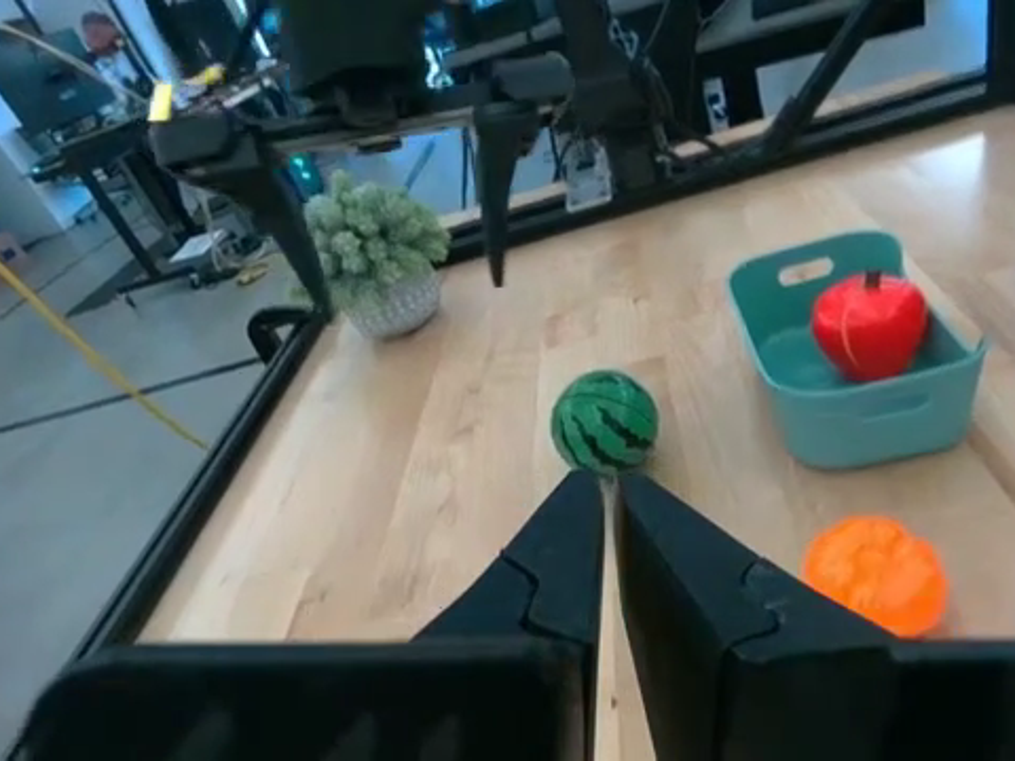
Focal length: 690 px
In the real scene, the orange ball at pixel (874,569) and the striped green watermelon at pixel (607,423) are separated by 0.148 m, point to point.
The span of the striped green watermelon from edge to edge is 0.057 m.
From the camera's viewpoint, the closer of the orange ball and the striped green watermelon is the orange ball.
